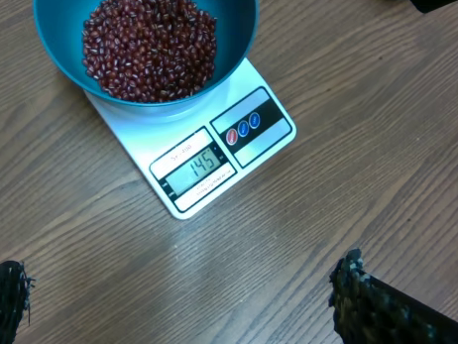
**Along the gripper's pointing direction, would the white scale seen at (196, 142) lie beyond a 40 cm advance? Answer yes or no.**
No.

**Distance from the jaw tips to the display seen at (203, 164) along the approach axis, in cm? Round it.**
20 cm.

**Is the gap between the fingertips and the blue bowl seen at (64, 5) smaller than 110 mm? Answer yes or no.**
No.

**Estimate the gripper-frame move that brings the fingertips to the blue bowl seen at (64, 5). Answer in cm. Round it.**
Left: 10 cm, then up: 8 cm, then forward: 22 cm.

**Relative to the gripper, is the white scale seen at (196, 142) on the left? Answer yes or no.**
No.

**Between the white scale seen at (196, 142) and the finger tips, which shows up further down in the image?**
The finger tips.

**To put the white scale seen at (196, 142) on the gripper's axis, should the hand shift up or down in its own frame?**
Down.

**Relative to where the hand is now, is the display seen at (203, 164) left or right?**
Right.

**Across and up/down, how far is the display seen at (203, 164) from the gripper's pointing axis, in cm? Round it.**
Right: 2 cm, then down: 6 cm.

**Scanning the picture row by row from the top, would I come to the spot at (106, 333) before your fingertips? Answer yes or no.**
No.

